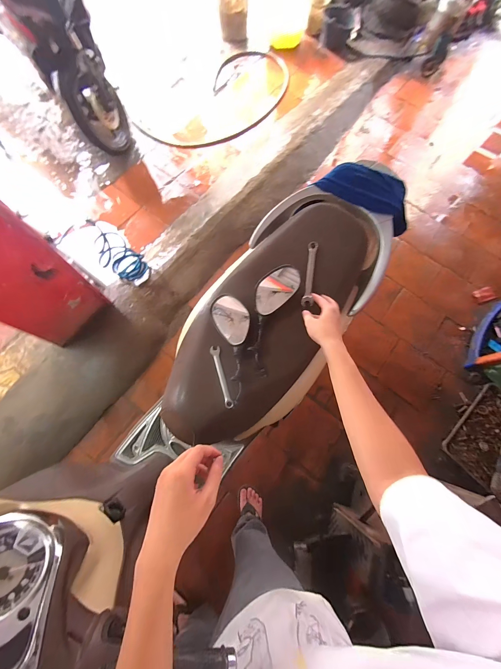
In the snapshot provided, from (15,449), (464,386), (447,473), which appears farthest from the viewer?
(464,386)

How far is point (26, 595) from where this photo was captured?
0.335 m

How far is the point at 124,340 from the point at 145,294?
0.918 feet

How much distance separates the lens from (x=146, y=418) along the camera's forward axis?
3.554 feet

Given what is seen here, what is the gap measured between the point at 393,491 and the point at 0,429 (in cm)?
158.3

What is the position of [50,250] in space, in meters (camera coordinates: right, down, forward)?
(-0.750, -0.313, 0.999)

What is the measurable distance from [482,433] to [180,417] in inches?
58.53

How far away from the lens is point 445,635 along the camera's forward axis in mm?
258

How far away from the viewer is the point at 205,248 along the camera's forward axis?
1583 millimetres

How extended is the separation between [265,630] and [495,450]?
4.660 feet

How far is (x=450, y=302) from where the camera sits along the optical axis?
5.403 ft

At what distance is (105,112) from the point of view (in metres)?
1.645

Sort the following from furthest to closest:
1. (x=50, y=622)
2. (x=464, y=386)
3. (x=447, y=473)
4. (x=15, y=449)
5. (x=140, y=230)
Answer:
(x=140, y=230)
(x=464, y=386)
(x=447, y=473)
(x=15, y=449)
(x=50, y=622)

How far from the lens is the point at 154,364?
1.477m

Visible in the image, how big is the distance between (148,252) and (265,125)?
1462 millimetres

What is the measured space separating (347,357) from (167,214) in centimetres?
196.7

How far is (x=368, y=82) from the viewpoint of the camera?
2001 mm

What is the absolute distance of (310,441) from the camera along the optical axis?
1331mm

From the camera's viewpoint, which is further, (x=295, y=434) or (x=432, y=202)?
(x=432, y=202)

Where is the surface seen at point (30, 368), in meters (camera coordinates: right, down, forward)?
(-1.106, 0.172, 1.337)

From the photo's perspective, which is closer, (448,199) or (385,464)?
(385,464)

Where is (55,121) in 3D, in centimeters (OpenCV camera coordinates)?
(-141.1, -153.6, 192.4)

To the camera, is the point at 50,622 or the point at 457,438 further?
the point at 457,438
